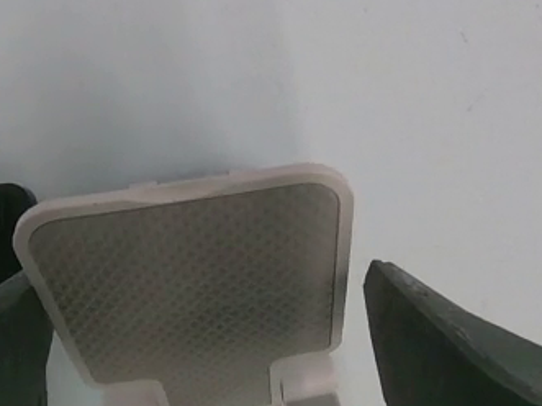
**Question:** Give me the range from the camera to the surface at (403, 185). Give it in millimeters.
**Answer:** 250 millimeters

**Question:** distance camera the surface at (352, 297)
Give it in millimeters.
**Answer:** 242 millimeters

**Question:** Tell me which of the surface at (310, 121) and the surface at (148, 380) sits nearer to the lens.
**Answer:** the surface at (148, 380)

